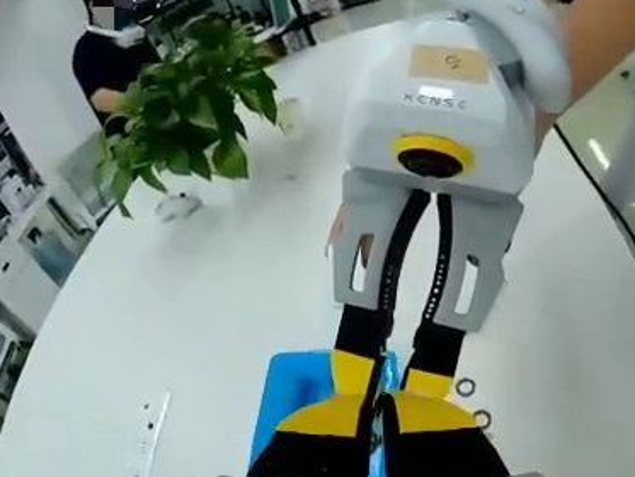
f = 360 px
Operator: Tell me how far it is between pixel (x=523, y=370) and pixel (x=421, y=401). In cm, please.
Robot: 23.0 cm
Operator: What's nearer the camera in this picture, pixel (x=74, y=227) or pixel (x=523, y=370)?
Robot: pixel (x=523, y=370)
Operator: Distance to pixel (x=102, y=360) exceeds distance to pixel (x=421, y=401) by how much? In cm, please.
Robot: 41.7 cm
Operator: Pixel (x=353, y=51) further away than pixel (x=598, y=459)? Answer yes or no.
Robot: yes
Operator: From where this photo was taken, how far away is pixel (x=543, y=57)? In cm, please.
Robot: 9.0 cm
